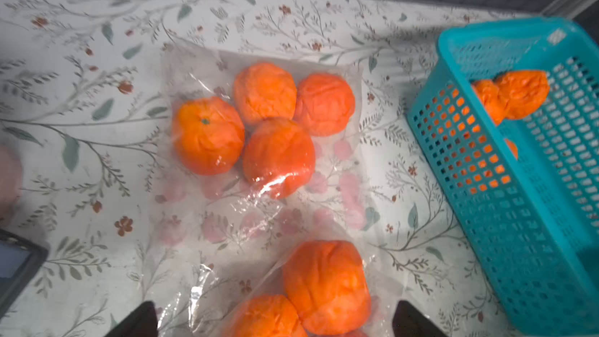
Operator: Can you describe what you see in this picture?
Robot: Orange fruits sit in clear plastic bags on a surface with a floral pattern, beside a turquoise basket holding more of the fruit.
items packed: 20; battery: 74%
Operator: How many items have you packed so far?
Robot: I have packed 20 items so far.
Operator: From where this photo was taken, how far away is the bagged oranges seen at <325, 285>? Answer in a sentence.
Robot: Measured from the camera, the bagged oranges seen at <325, 285> is 0.177 m away.
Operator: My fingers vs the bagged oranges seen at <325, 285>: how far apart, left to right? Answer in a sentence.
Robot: The side offset from the fingertips to the bagged oranges seen at <325, 285> works out to 0.037 m right.
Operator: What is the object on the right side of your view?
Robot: A turquoise plastic basket
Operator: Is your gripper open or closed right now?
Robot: My gripper is open, with its two dark tips spread apart at the bottom of the view.
